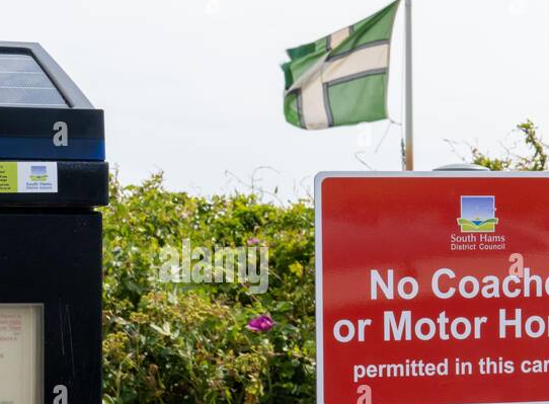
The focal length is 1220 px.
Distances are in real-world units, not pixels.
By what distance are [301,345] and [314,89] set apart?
1.49 m

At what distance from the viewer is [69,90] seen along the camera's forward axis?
8.74ft

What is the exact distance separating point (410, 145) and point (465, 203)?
2.88 m

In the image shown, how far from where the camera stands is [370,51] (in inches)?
225

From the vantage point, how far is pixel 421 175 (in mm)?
2284

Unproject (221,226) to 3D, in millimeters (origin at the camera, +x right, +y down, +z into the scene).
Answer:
(-251, 114, 5766)

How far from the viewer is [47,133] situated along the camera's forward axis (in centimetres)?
246

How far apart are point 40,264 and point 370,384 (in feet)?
2.31

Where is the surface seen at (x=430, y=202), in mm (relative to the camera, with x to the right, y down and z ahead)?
(291, 1, 2306)

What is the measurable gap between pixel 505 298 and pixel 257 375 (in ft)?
8.22

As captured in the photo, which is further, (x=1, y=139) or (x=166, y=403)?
(x=166, y=403)

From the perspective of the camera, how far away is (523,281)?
2.35 metres

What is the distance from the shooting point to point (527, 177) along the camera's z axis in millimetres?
2335

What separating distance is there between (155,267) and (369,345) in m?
2.81

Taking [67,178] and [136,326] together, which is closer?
[67,178]

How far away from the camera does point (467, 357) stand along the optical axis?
2.32 metres

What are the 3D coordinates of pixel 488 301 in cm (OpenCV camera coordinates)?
(40, 19, 232)

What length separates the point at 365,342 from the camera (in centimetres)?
227

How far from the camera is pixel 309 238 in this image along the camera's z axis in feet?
17.6

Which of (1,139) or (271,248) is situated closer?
(1,139)

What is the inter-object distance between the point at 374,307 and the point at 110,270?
277 centimetres
